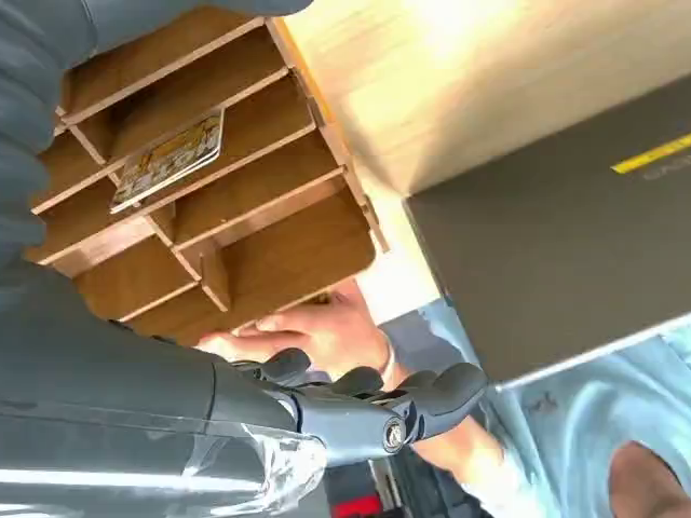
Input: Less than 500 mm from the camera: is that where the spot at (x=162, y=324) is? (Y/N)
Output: Y
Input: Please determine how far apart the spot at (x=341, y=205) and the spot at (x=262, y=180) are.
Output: about 64 mm
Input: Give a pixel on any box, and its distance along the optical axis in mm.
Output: (x=222, y=217), 241 mm
